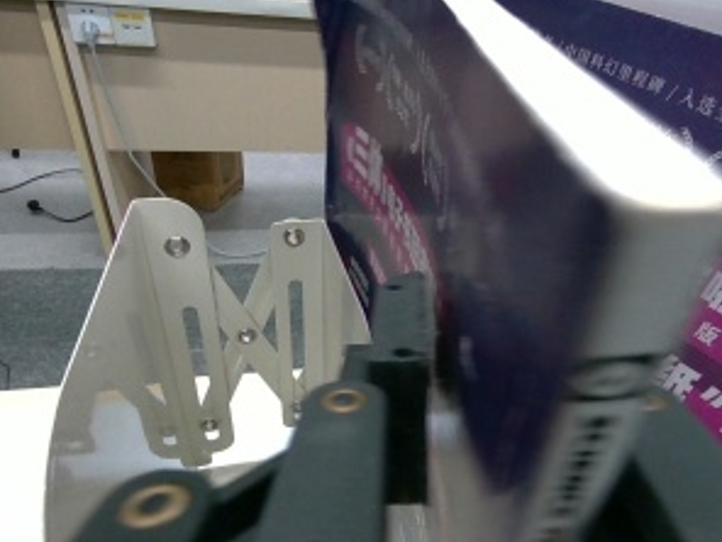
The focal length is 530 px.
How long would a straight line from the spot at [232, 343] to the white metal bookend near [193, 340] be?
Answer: Approx. 19 millimetres.
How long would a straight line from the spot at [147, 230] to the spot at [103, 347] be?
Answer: Approx. 63 millimetres.
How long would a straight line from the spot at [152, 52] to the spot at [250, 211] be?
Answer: Approx. 670 millimetres.
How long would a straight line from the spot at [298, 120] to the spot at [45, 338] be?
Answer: Approx. 817 millimetres.
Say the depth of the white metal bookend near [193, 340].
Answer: Approx. 266 millimetres.
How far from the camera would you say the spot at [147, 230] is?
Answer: Approx. 218 millimetres.
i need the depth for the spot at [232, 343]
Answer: Approx. 266 millimetres.
